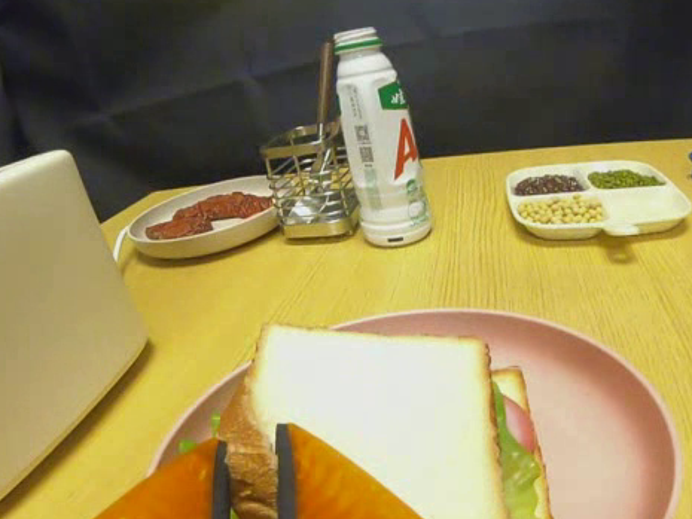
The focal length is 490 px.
Prompt: Find the depth of the top bread slice at (386, 423). In inches, please.
Response: approximately 5.9 in

Prompt: distance from camera to point (229, 304)? In inches, please.
Response: approximately 15.6 in

Prompt: In the actual world, the bottle at (381, 140) is how far from the top bread slice at (386, 423)? In inches, please.
Response: approximately 11.8 in

Prompt: the camera and the leafy greens at (521, 470) less than 12 in apart? Answer yes or no.
Response: yes

Prompt: From the camera, how far is the pink plate at (609, 437)? In inches, please.
Response: approximately 7.2 in

Prompt: Who is nearer to the camera, point (624, 134) or the bottle at (381, 140)?
Response: the bottle at (381, 140)

Prompt: In this picture, how far from the camera is point (411, 210)? In inches, please.
Response: approximately 16.9 in

Prompt: Give me the range from the camera to point (566, 378). In inches, please.
Response: approximately 8.9 in

